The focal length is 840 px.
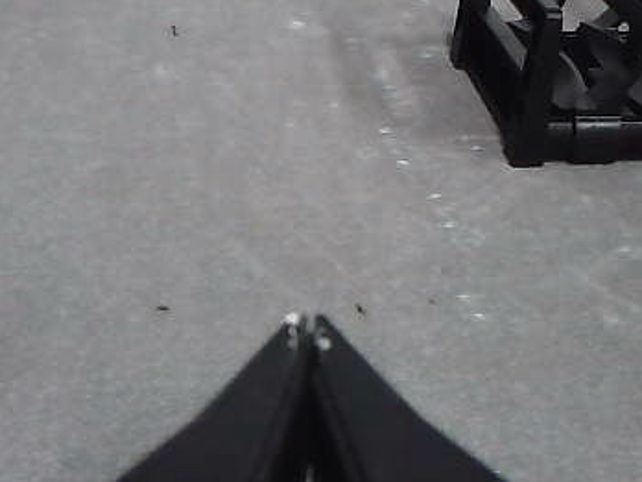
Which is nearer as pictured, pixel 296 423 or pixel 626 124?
pixel 296 423

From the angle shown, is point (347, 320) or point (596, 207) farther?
point (596, 207)

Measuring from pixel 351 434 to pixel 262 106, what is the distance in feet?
1.123

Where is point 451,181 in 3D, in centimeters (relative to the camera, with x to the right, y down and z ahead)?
(5.9, -2.7, 38.1)

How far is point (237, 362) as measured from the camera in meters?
0.285

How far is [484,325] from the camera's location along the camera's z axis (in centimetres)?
30.9

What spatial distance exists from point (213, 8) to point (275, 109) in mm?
130

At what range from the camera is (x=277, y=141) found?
396 mm

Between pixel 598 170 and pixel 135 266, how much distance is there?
0.728 feet

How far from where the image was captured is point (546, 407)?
0.282 m

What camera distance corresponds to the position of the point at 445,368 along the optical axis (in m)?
0.291

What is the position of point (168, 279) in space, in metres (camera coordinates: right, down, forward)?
(-0.057, 0.014, 0.314)

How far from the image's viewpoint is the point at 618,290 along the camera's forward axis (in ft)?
1.085

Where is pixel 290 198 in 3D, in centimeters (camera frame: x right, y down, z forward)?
(-1.3, -1.8, 36.1)

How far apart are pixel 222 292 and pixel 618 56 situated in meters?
0.268

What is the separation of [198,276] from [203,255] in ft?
0.041

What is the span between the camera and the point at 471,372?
11.45 inches

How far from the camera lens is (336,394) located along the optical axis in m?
0.104

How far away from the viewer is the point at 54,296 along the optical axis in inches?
11.87

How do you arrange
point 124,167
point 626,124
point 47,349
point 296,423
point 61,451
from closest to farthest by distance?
point 296,423 → point 61,451 → point 47,349 → point 124,167 → point 626,124

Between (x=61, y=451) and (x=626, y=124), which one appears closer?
(x=61, y=451)

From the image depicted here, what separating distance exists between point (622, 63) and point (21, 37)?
324 mm

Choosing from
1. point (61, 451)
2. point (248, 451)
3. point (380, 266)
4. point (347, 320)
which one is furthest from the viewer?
point (380, 266)
